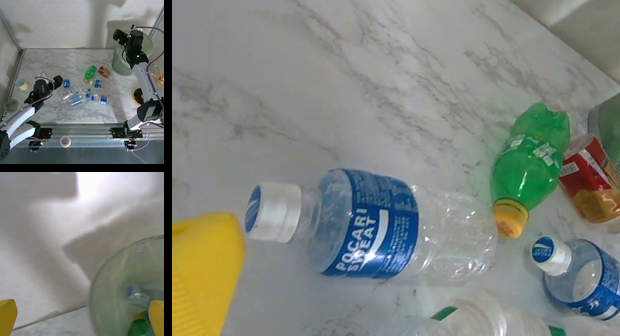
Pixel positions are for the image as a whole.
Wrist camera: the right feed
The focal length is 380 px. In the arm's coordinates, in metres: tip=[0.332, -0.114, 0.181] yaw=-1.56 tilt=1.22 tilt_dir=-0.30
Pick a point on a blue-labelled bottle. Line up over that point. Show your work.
Blue-labelled bottle: at (373, 227)
Where the gripper would land: (232, 303)
Gap right in the image ≈ 0.045 m
Gap up in the image ≈ 0.037 m
Image right, in the arm's axes = (cos(yaw), sin(yaw)) = (cos(-1.56), sin(-1.56)) = (0.011, -1.000)
Image up, in the arm's axes = (-sin(yaw), cos(yaw)) = (1.000, 0.011)
Move = gap right × image right + gap up × image up = 0.045 × (0.011, -1.000) + 0.037 × (1.000, 0.011) = (0.037, -0.045) m
Goal = tip + move = (0.332, -0.114) + (0.037, -0.045) = (0.369, -0.159) m
Distance to move = √(0.037² + (-0.045)²) = 0.058 m
Already lined up (within 0.02 m)? 0.058 ≥ 0.02, so no
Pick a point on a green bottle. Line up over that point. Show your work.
Green bottle: at (529, 161)
Where the gripper would land: (232, 303)
Gap right in the image ≈ 0.209 m
Gap up in the image ≈ 0.134 m
Image right, in the arm's axes = (cos(yaw), sin(yaw)) = (cos(-1.56), sin(-1.56)) = (0.011, -1.000)
Image up, in the arm's axes = (-sin(yaw), cos(yaw)) = (1.000, 0.011)
Move = gap right × image right + gap up × image up = 0.209 × (0.011, -1.000) + 0.134 × (1.000, 0.011) = (0.136, -0.208) m
Goal = tip + move = (0.332, -0.114) + (0.136, -0.208) = (0.468, -0.322) m
Distance to move = √(0.136² + (-0.208)²) = 0.249 m
Already lined up (within 0.02 m)? 0.249 ≥ 0.02, so no
